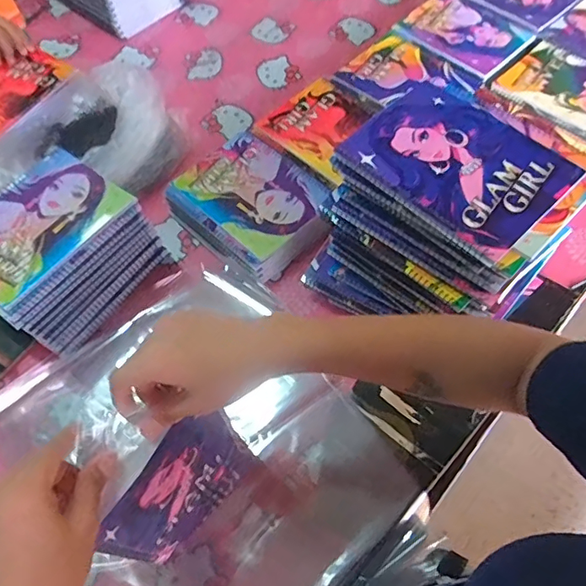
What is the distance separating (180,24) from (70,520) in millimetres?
1004

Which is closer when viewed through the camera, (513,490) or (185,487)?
(185,487)

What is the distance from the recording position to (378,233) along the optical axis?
54.5 centimetres

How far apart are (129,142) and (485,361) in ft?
2.00

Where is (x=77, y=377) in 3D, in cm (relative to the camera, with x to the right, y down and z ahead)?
(-28.0, 11.2, 68.7)

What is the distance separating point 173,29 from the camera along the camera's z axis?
1.06m

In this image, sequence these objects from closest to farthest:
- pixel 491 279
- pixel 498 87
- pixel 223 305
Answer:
pixel 491 279 < pixel 223 305 < pixel 498 87

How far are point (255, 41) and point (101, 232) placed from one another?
582mm

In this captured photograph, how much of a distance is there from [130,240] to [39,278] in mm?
121

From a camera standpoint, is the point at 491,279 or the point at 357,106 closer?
the point at 491,279

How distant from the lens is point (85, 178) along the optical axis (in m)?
0.69

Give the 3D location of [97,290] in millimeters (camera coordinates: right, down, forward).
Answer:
(-251, -2, 681)

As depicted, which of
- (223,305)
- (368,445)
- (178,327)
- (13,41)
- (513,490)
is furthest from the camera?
(513,490)

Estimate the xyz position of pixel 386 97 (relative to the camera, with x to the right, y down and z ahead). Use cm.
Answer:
(15.2, -31.4, 84.0)

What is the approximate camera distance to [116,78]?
806 mm

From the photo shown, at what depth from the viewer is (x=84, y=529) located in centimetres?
34.3

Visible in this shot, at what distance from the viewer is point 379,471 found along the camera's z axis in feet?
1.91

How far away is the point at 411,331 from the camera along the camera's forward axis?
39.1 centimetres

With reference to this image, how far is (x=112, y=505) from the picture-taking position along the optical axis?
15.36 inches

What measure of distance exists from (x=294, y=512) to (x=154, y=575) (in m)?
0.16

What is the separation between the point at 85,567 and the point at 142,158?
606 mm

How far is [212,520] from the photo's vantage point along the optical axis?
576 mm
